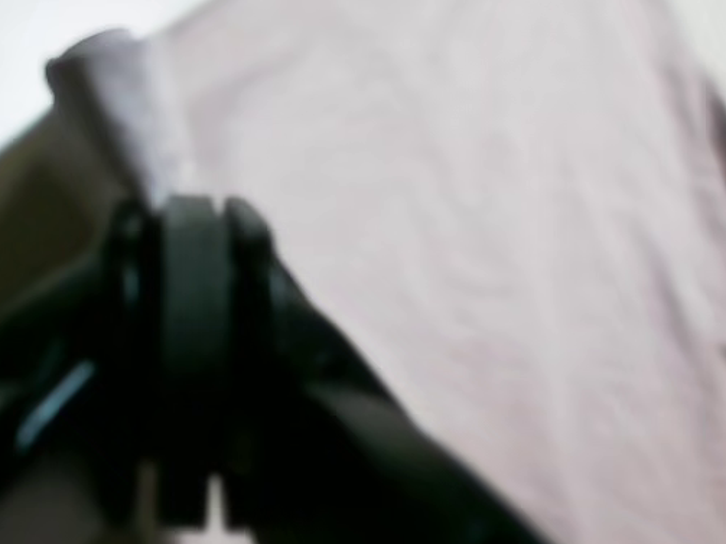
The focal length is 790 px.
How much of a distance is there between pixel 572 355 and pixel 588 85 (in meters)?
0.136

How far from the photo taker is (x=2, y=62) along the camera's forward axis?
0.667 ft

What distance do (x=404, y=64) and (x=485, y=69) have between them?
49 mm

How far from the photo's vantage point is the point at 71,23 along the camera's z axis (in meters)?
0.221

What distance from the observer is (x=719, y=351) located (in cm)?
44.6

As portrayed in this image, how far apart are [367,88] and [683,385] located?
0.218m

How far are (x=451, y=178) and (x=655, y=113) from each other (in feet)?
0.569

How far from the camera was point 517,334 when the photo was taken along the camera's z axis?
32.9 centimetres

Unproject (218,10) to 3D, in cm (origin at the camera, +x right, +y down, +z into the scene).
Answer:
(-4.9, -8.7, 26.0)

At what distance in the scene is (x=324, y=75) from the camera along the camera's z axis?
11.30 inches

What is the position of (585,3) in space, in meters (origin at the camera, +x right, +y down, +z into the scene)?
(0.102, -0.130, 0.423)

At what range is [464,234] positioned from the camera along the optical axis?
0.322m

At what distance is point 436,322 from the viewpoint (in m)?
0.295

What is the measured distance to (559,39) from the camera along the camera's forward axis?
0.399 meters

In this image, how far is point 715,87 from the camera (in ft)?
1.659

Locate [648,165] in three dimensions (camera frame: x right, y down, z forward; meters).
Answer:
(0.134, -0.052, 0.433)
